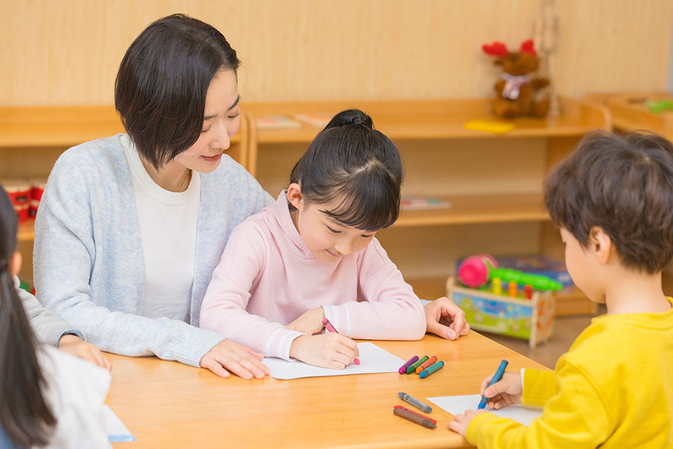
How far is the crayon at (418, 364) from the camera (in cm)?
251.5
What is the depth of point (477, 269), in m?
4.457
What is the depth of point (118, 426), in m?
2.262
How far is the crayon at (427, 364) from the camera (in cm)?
252.8
